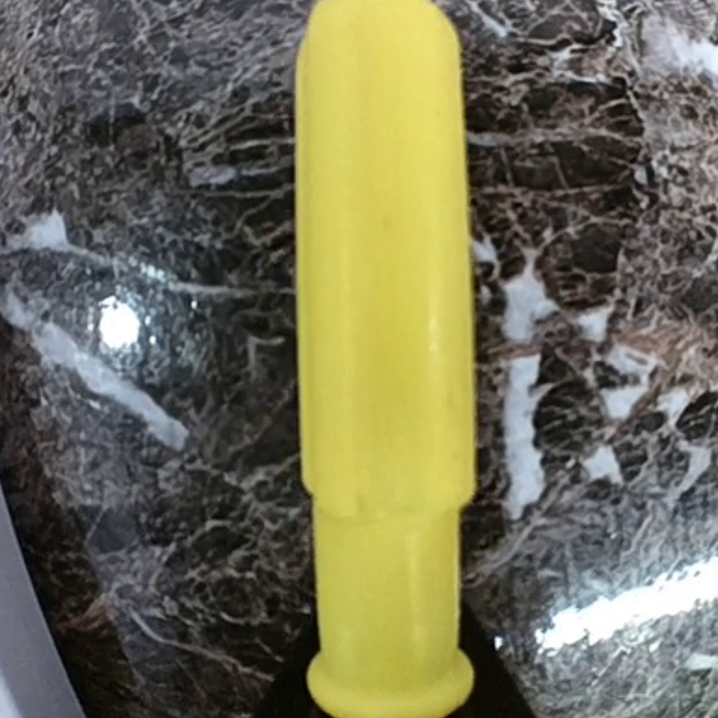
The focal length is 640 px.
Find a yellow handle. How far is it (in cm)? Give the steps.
Pixel: (385, 359)
Edge pixels: (300, 358), (471, 354)
Size in pixels = sqrt((471 - 300)**2 + (358 - 354)**2) = 171 px
Physical size ~ 1.6 cm
Distance = focal length * physical size / size in pixels = 640 * 1.6 / 171 = 6.0 cm
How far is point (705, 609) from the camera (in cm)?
9.6
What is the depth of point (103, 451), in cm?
9.6
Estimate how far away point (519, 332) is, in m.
0.097
